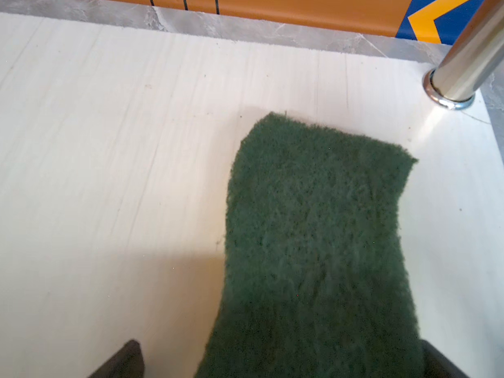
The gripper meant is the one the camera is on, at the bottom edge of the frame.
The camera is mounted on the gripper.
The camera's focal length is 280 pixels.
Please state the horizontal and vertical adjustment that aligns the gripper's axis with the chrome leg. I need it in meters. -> 0.103 right and 0.094 up
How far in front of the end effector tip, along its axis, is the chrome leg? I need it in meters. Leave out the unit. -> 0.086
